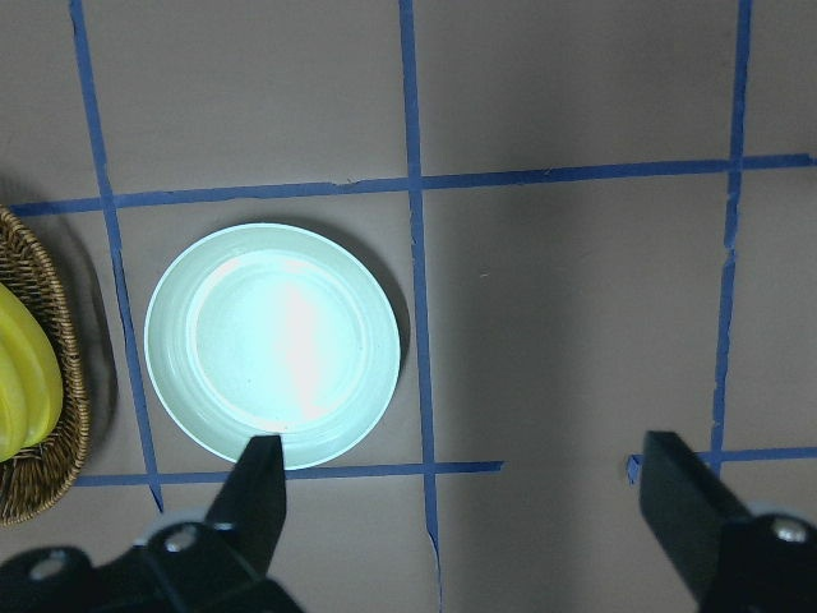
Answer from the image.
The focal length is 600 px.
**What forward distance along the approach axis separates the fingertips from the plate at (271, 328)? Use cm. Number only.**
30.7

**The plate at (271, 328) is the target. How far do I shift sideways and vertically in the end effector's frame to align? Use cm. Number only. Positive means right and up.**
[-13.5, -4.5]

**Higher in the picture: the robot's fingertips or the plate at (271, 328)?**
the plate at (271, 328)

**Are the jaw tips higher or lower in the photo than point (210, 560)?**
higher

